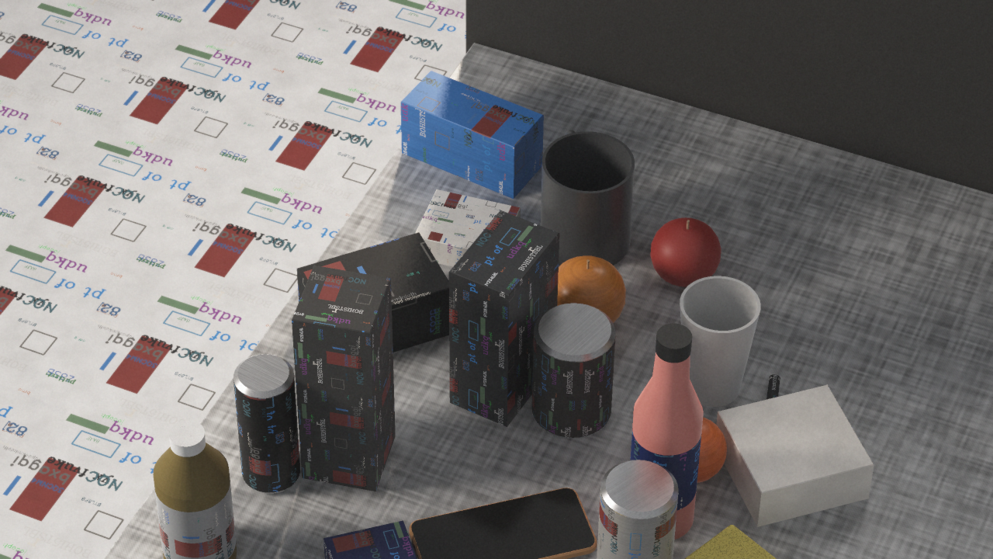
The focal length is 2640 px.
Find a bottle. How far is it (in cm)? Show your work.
Pixel: (671, 419)
Edges: (632, 427), (701, 433)
Apparent size = √((701 − 632)² + (433 − 427)²) = 69 px
Real size ≈ 5.9 cm
Depth = focal length × real size / apparent size = 2640 × 5.9 / 69 = 225.7 cm
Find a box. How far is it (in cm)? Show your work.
Pixel: (472, 134)
Edges: (400, 105), (541, 162)
Apparent size = √((541 − 400)² + (162 − 105)²) = 152 px
Real size ≈ 15.4 cm
Depth = focal length × real size / apparent size = 2640 × 15.4 / 152 = 267.5 cm
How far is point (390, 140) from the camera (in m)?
4.074
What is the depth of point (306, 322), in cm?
225.8
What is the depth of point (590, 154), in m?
2.606
